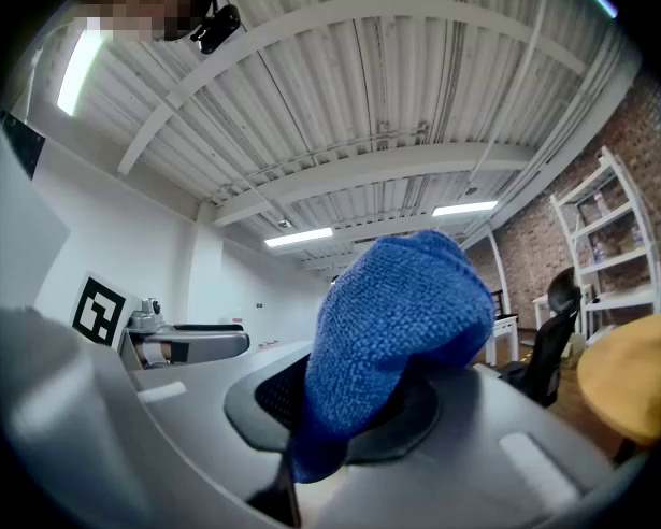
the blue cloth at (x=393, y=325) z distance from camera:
0.059 meters
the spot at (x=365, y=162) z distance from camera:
1.711 meters
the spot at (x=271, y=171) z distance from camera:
1.907 meters
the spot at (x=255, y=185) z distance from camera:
1.998 meters
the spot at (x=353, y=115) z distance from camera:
1.260 meters
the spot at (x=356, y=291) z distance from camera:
0.069 meters
